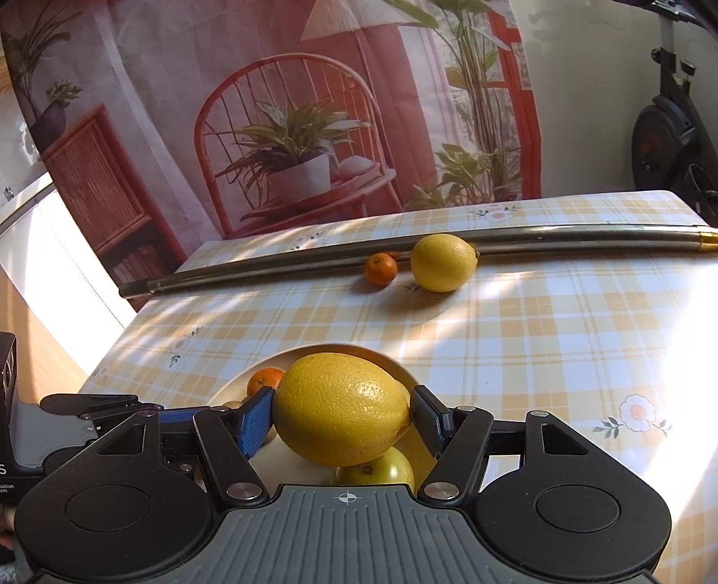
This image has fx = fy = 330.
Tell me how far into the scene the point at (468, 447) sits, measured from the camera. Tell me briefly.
The camera is 7 centimeters from the point at (468, 447).

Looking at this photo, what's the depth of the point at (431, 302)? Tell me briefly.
The depth is 31 centimeters.

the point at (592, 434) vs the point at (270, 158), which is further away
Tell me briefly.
The point at (270, 158) is the farther one.

